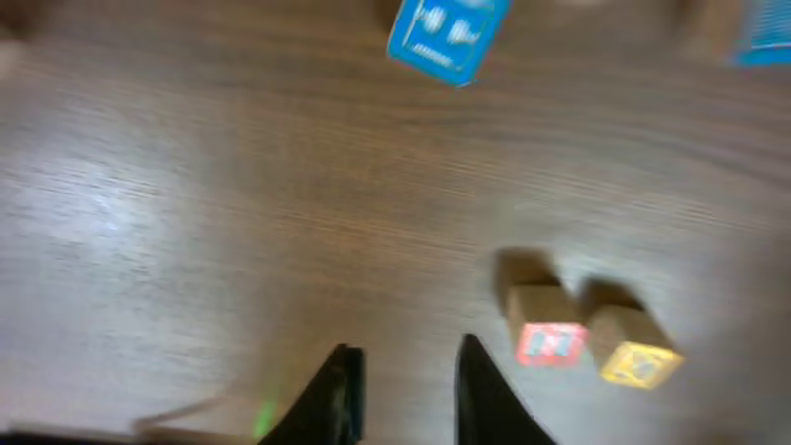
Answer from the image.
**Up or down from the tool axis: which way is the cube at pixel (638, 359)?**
down

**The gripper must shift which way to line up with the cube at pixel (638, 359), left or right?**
right

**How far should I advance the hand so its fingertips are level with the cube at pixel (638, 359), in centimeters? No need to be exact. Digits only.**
9

